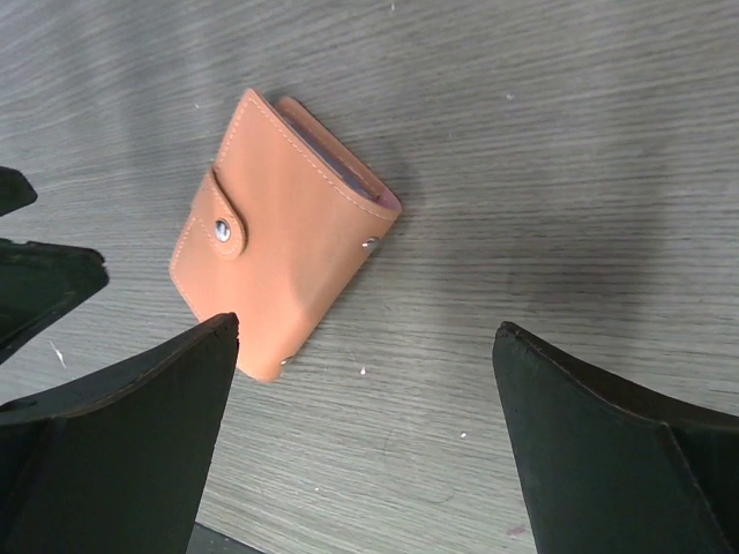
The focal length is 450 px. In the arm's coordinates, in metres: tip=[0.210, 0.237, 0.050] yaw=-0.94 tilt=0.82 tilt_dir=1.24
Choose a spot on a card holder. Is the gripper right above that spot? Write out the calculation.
Card holder: pixel (291, 214)
Spot straight below the gripper: (411, 305)
Gap right in the picture ≈ -0.038 m
Gap up in the picture ≈ 0.036 m
Picture right, in the arm's axes = (cos(yaw), sin(yaw)) = (cos(-0.94), sin(-0.94)) = (0.590, -0.808)
Picture up, in the arm's axes = (-sin(yaw), cos(yaw)) = (0.808, 0.590)
Move = gap right × picture right + gap up × picture up = -0.038 × (0.590, -0.808) + 0.036 × (0.808, 0.590) = (0.007, 0.052) m
New position = tip + move = (0.210, 0.237) + (0.007, 0.052) = (0.217, 0.289) m
Distance to move = √(0.007² + 0.052²) = 0.052 m
Lined up (within 0.02 m)? 0.052 ≥ 0.02, so no
